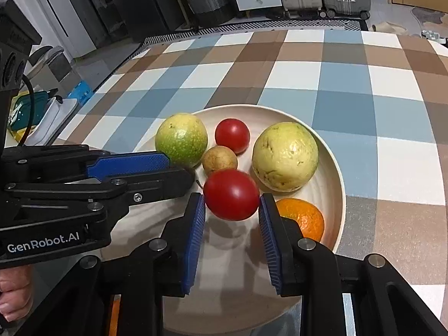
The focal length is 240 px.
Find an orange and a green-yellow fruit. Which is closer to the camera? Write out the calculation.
Orange: at (311, 221), depth ≈ 12.4 cm
Green-yellow fruit: at (285, 153), depth ≈ 14.6 cm
Compare the depths: 12.4 < 14.6
Closer to the camera: orange
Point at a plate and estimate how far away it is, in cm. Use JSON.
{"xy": [232, 295], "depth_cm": 13.3}
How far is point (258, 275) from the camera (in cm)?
13.9
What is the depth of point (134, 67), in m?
0.458
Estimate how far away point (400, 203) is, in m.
0.141
